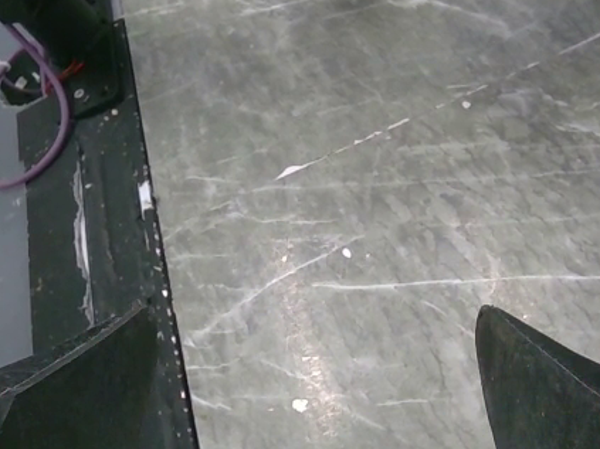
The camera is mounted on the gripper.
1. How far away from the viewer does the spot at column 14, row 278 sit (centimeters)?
about 47.7 cm
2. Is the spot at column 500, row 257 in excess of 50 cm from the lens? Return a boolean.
false
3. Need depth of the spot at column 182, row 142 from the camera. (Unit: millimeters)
about 489 mm
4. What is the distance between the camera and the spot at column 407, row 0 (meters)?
about 0.477 m
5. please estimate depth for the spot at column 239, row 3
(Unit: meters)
about 0.548 m
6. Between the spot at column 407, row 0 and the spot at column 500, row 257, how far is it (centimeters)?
about 24.9 cm
